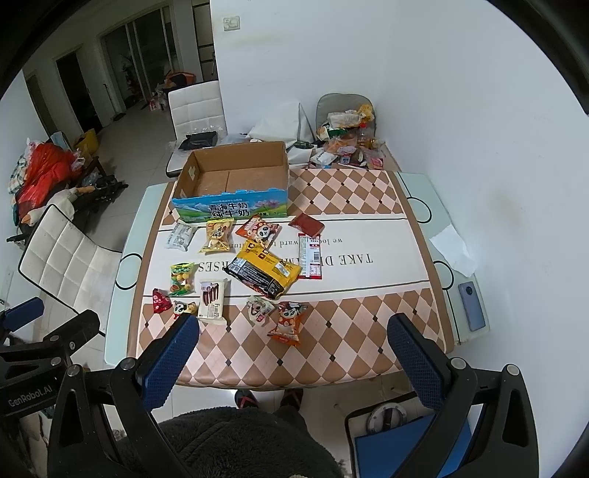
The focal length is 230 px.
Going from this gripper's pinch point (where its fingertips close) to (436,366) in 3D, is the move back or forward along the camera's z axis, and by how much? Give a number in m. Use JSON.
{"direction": "back", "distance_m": 0.061}

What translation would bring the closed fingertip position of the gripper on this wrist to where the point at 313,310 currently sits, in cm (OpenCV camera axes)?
(4.9, 10.7, 38.7)

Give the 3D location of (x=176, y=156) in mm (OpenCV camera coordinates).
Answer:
(-766, -609, 1274)

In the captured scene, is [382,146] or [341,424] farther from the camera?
[382,146]

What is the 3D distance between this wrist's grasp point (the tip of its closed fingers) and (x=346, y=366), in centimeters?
40.7

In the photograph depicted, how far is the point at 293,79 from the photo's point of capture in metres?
1.033

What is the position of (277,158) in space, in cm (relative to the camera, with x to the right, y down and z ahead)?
(-5.3, -31.1, 73.6)

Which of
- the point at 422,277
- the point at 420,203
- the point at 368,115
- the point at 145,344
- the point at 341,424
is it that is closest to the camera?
the point at 145,344

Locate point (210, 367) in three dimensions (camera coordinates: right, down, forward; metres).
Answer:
(-0.185, 0.266, 0.439)

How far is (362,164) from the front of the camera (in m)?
1.193

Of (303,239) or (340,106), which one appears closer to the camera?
(303,239)

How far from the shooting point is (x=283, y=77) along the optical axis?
1.014 m

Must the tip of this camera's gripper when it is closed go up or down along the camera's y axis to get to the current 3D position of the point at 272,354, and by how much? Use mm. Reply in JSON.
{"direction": "down", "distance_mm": 194}

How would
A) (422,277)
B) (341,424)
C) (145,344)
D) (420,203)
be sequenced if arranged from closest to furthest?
(145,344) < (422,277) < (420,203) < (341,424)

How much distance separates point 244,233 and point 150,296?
31.6cm

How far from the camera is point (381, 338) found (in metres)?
0.479

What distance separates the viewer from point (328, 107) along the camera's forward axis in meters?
1.156

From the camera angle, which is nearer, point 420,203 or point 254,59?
point 420,203

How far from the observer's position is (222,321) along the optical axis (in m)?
0.482

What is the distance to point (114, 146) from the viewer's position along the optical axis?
2.216 meters

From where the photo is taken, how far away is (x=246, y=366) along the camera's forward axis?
44.6cm

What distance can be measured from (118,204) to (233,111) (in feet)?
4.554

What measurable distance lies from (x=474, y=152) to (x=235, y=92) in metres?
1.238

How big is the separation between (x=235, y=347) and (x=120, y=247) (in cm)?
153.5

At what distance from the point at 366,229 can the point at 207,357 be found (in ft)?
1.772

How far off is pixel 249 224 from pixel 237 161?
280mm

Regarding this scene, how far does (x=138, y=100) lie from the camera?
9.967 feet
